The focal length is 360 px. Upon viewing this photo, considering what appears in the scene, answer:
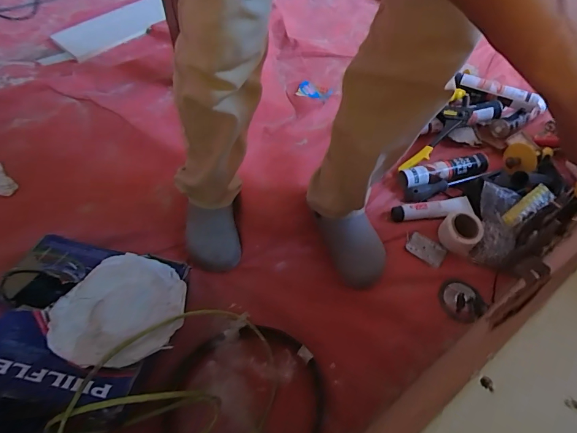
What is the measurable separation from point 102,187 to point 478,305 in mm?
858

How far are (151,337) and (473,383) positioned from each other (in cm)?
46.3

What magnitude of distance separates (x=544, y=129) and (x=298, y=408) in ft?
3.041

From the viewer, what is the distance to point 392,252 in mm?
763

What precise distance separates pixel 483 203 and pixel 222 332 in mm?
591

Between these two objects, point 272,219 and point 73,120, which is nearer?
point 272,219

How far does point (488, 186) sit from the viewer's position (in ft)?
2.557

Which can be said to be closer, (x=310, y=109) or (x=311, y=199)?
(x=311, y=199)

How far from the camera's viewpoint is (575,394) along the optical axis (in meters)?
0.228

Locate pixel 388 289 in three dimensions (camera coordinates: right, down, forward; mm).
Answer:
(199, 146, 725)

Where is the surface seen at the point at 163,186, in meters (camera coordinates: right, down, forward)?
(-0.308, -0.073, 0.895)

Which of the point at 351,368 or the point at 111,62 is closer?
the point at 351,368

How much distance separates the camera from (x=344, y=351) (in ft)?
2.127

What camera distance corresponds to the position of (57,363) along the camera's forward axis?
1.684 feet

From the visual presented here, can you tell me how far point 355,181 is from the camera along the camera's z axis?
24.63 inches

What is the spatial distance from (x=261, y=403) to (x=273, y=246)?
299 millimetres

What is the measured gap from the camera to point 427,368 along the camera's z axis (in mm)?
617

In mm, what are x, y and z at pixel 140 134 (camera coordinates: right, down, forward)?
(-391, -215, 957)

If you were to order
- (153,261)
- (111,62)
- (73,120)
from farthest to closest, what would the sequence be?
(111,62) > (73,120) > (153,261)

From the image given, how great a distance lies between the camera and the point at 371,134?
0.553 meters

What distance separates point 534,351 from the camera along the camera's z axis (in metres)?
0.242

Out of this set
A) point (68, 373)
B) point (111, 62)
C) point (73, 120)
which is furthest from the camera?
point (111, 62)

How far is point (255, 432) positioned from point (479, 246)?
1.804 ft
